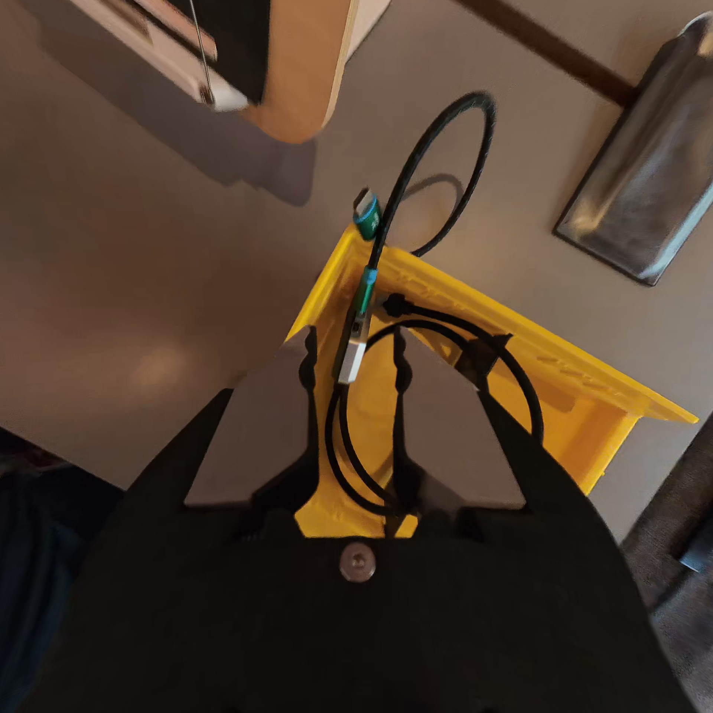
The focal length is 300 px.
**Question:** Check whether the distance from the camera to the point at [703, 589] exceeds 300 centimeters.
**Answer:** No

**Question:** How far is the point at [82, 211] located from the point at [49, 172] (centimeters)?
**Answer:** 4.6 centimeters

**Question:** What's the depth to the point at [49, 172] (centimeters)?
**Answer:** 29.2 centimeters

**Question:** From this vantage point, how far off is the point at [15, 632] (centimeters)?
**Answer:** 37.5 centimeters

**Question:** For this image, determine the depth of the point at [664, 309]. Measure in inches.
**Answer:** 11.9 inches

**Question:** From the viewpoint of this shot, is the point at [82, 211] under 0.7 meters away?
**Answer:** Yes

